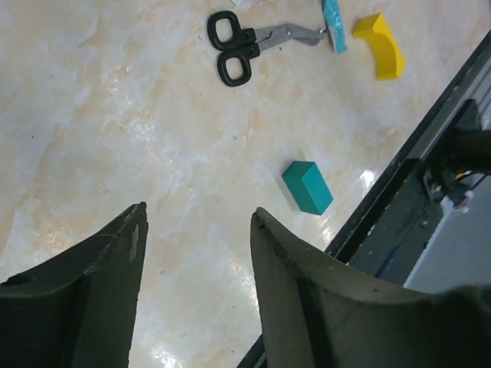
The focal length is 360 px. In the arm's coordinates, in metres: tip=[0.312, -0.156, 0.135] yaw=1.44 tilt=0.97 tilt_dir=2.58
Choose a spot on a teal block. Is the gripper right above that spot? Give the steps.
Teal block: at (302, 178)
Going straight down, the gripper lands at: (106, 194)
Offset right in the picture: about 0.179 m
Offset up in the picture: about 0.008 m
Picture right, in the arm's axes = (cos(yaw), sin(yaw)) = (cos(1.44), sin(1.44)) = (0.130, 0.991)
Picture up, in the arm's axes = (-sin(yaw), cos(yaw)) = (-0.991, 0.130)
Move = offset right * picture right + offset up * picture up = 0.179 * (0.130, 0.991) + 0.008 * (-0.991, 0.130) = (0.015, 0.178) m
New position = tip + move = (0.312, -0.156) + (0.015, 0.178) = (0.327, 0.022) m
Length of the move = sqrt(0.015^2 + 0.178^2) = 0.179 m
Lined up (within 0.02 m)? 0.179 >= 0.02, so no
